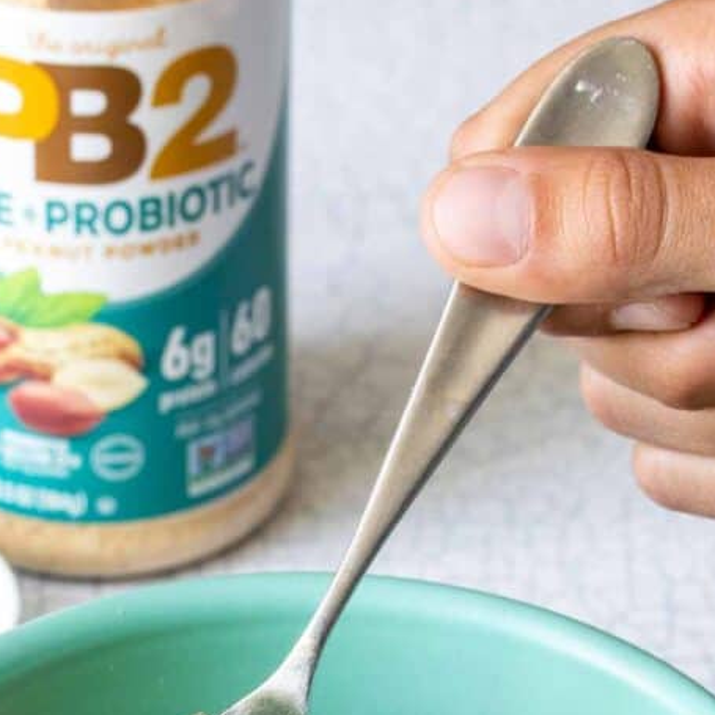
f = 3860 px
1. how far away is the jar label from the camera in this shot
~31.4 inches
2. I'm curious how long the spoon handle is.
~4.9 inches
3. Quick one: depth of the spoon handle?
~26.2 inches
